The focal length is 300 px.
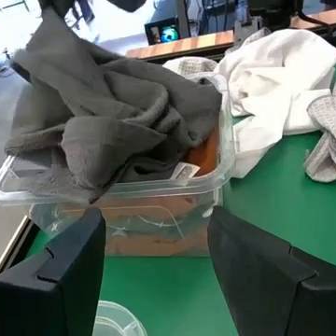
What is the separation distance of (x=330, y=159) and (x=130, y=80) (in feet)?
0.898

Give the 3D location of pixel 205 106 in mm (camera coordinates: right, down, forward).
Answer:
(37, -64, 319)

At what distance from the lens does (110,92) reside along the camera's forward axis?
0.291m

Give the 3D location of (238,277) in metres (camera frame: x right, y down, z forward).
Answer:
(0.019, 0.030, 0.085)

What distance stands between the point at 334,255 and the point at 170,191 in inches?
7.94

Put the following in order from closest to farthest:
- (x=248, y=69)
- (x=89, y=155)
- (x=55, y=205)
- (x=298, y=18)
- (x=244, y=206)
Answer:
(x=89, y=155) → (x=55, y=205) → (x=244, y=206) → (x=248, y=69) → (x=298, y=18)

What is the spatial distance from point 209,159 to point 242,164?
155 mm

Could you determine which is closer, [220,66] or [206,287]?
[206,287]

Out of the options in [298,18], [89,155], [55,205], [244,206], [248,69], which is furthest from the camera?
[298,18]

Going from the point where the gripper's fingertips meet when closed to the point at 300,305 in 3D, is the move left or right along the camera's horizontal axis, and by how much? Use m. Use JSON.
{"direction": "right", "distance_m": 0.030}

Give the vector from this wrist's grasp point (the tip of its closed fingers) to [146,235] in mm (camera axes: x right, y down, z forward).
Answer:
(-21, 58, 239)

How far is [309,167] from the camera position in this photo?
1.356 ft

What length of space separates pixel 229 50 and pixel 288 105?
0.242m

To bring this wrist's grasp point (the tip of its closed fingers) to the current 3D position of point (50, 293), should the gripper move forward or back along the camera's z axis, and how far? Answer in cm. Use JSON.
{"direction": "back", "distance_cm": 6.0}

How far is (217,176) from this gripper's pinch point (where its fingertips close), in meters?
0.166

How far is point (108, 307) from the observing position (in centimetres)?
18.9

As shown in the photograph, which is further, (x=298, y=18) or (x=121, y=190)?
(x=298, y=18)

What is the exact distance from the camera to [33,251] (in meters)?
0.421

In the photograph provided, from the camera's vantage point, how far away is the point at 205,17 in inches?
100.37

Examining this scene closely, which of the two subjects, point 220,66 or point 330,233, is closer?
point 330,233

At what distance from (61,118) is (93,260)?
0.245 meters

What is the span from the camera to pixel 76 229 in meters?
0.083

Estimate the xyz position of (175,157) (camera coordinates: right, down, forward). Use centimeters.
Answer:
(0.6, -1.0, 30.1)

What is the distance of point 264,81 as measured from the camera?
1.731 feet

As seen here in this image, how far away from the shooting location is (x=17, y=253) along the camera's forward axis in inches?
16.07

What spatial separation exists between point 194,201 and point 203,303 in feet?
0.396

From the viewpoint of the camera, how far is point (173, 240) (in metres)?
0.350
